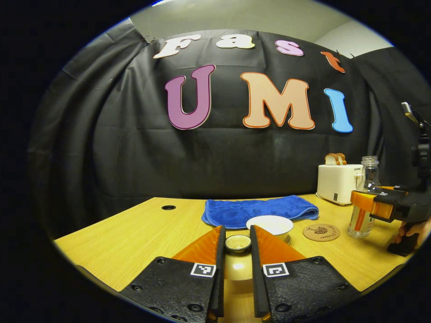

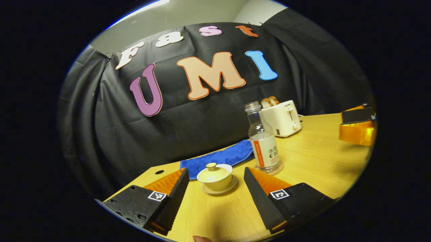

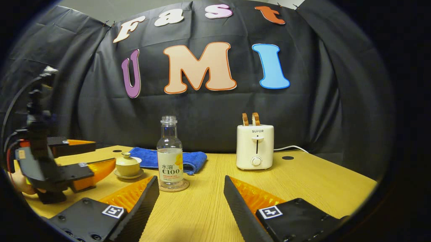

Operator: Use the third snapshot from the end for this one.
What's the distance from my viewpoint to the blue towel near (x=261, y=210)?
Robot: 36.6 centimetres
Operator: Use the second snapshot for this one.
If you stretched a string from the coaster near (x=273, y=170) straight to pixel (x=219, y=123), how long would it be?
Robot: 41.5 centimetres
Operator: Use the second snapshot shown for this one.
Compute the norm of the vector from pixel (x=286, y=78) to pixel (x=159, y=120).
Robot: 88.8 centimetres
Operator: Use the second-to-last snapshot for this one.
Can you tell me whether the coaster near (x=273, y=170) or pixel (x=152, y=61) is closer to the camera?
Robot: the coaster near (x=273, y=170)
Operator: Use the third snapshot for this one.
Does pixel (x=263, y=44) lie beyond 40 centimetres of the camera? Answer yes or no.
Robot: yes
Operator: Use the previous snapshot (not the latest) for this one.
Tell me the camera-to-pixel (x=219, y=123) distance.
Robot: 58.3 centimetres
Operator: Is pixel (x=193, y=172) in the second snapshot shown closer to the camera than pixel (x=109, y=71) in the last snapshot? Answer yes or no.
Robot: yes
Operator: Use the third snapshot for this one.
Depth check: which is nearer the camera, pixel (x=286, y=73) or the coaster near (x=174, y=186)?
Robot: the coaster near (x=174, y=186)
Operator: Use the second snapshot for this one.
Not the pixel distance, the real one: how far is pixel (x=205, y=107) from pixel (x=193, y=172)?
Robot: 37.2 centimetres
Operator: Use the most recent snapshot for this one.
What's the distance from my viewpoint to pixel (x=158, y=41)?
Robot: 71.5 centimetres
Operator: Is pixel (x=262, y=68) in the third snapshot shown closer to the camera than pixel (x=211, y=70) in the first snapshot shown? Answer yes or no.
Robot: no
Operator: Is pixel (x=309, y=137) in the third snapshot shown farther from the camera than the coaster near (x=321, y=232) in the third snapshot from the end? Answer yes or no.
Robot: yes
